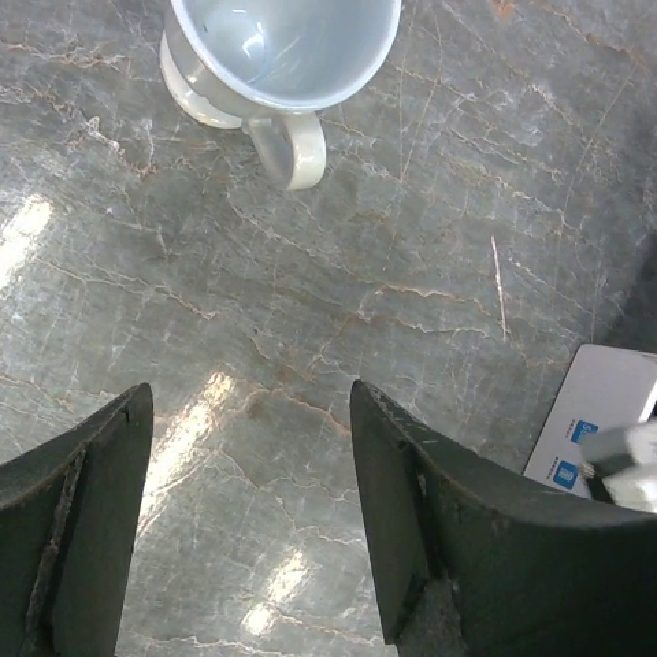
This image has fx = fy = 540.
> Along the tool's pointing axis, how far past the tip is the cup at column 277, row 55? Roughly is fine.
Roughly 18 cm.
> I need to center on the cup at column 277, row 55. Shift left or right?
Right.
